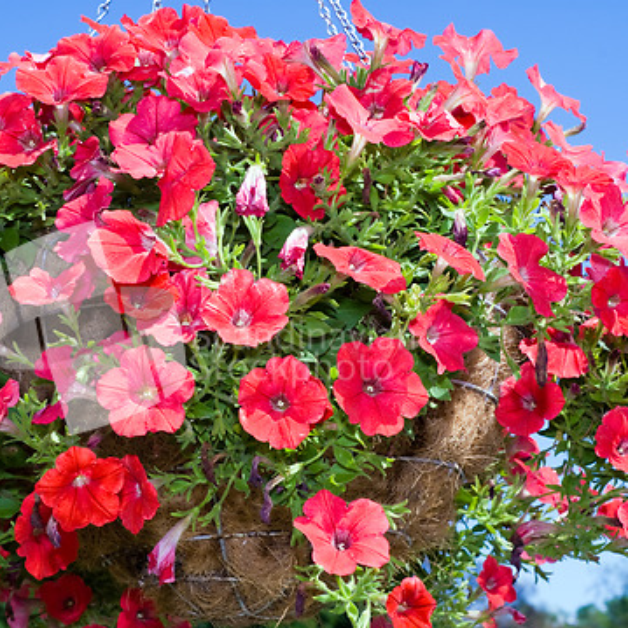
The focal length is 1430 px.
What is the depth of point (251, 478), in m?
0.941
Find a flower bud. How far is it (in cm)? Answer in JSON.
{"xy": [252, 193], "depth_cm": 95.7}
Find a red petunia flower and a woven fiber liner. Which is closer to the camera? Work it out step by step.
Red petunia flower: pixel (146, 392), depth ≈ 92.0 cm
Woven fiber liner: pixel (265, 551), depth ≈ 101.9 cm
Comparison: 92.0 < 101.9
Closer: red petunia flower
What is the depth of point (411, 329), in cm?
96.3
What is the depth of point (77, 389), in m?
0.947
